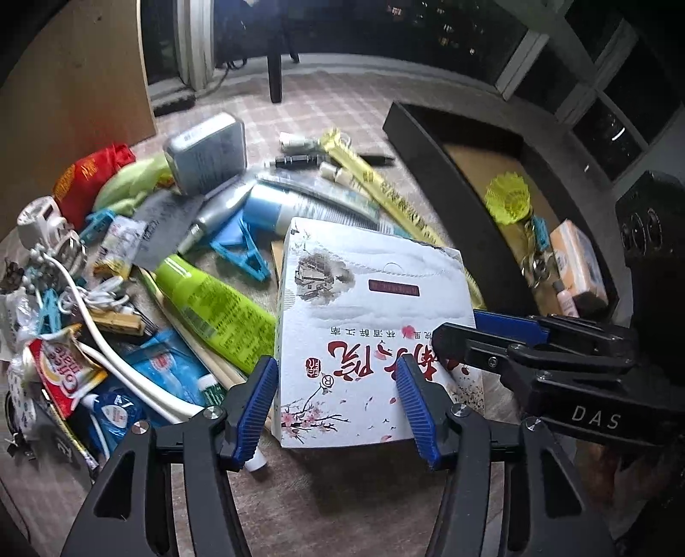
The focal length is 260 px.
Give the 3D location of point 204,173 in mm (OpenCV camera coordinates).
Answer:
(-116, -101, 191)

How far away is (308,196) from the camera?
0.217m

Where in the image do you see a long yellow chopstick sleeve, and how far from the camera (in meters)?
(385, 189), 0.249 meters

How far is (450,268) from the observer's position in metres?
0.182

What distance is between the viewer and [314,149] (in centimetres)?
27.1

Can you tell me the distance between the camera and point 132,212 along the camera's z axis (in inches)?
7.70

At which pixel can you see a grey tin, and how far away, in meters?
(208,150), 0.177 meters

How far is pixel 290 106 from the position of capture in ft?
1.036

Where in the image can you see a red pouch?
(88, 176)

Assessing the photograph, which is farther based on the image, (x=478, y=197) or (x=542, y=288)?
(x=542, y=288)

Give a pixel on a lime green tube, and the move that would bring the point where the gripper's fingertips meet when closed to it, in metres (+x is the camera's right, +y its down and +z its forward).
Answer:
[214,309], offset (-0.086, -0.022, 0.038)

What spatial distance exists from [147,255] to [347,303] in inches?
7.09

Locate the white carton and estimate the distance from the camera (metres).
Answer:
(364,309), 0.150 metres

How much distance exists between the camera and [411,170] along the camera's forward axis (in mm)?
282

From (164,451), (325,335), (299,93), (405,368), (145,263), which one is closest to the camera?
(164,451)

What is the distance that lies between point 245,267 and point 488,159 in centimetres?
42.6

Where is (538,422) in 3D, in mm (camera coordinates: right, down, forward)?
(68, 45, 62)

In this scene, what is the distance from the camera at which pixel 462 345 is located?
13.1 cm

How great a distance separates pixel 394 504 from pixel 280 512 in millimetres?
94

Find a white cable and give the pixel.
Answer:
[124,364]

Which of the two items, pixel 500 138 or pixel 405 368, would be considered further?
pixel 500 138

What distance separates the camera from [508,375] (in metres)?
0.095

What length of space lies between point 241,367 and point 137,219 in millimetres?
178
